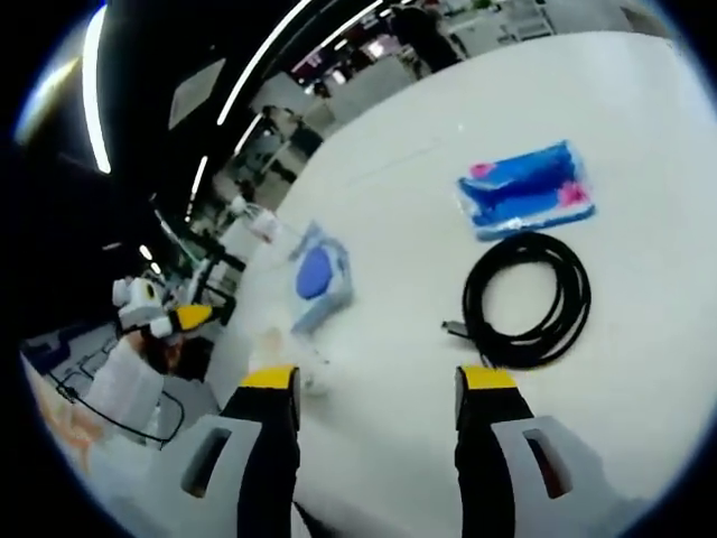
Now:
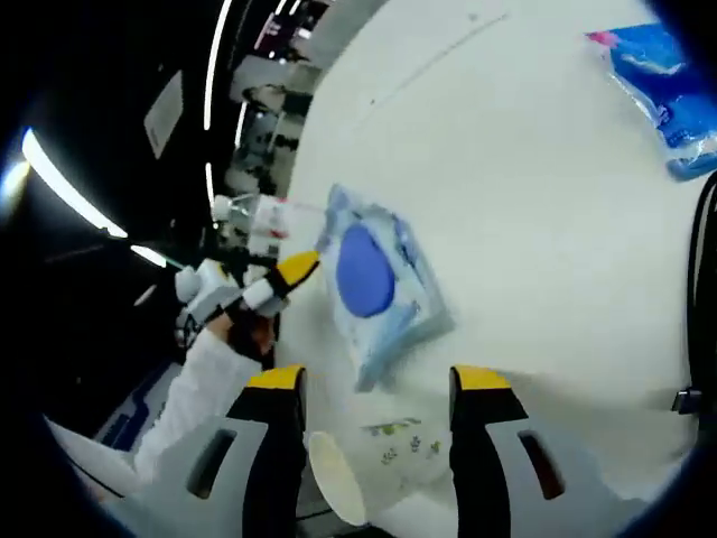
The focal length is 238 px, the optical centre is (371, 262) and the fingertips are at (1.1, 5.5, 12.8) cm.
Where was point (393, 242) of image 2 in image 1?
[336, 259]
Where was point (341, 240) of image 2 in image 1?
[306, 255]
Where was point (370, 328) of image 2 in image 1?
[307, 305]
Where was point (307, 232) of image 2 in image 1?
[284, 245]
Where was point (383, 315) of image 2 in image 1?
[317, 298]
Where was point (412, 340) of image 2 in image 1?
[329, 310]
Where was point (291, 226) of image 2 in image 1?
[277, 238]
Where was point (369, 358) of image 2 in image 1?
[301, 318]
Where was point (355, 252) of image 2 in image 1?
[313, 262]
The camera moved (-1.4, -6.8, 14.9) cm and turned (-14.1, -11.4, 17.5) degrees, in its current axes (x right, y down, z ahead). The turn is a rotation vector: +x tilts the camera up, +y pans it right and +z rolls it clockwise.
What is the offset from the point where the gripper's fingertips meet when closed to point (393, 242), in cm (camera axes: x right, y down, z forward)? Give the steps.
In image 1: (336, 259)
Lens distortion: small
With the camera's turn undone = (336, 259) rotated by (14.1, 11.4, -17.5) degrees = (374, 204)
Disparity in y = 204 − 242 = -38 px
Pixels from centre = 204 − 262 = -58 px
Depth = (focal length × move down − pixels from centre × move ahead) / disparity = (238 × (-6.8) − (-58) × 14.9) / (-38) = (-1618.4 − (-864.2)) / (-38) = -754.2 / (-38) = 19.8 cm
Right of the camera = (x − centre x) × depth / focal length = (393 − 371) × 19.8 / 238 = 1.8 cm
Down from the camera = (y − centre y) × depth / focal length = (242 − 262) × 19.8 / 238 = -1.7 cm
Offset = (right, down, depth) − fingertips = (1.8, -1.7, 19.8) − (1.1, 5.5, 12.8) = (0.7, -7.2, 7.0) cm
If I closed now, would that point be between the fingertips? no
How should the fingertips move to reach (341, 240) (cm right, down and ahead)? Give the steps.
In image 1: (306, 255)
Lens distortion: small
With the camera's turn undone = (306, 255) rotated by (14.1, 11.4, -17.5) degrees = (345, 210)
Disparity in y = 210 − 240 = -30 px
Pixels from centre = 210 − 262 = -52 px
Depth = (focal length × move down − pixels from centre × move ahead) / disparity = (238 × (-6.8) − (-52) × 14.9) / (-30) = (-1618.4 − (-774.8)) / (-30) = -843.6 / (-30) = 28.1 cm
Right of the camera = (x − centre x) × depth / focal length = (341 − 371) × 28.1 / 238 = -3.5 cm
Down from the camera = (y − centre y) × depth / focal length = (240 − 262) × 28.1 / 238 = -2.6 cm
Offset = (right, down, depth) − fingertips = (-3.5, -2.6, 28.1) − (1.1, 5.5, 12.8) = (-4.6, -8.1, 15.3) cm
If I closed now, would that point be between the fingertips? no
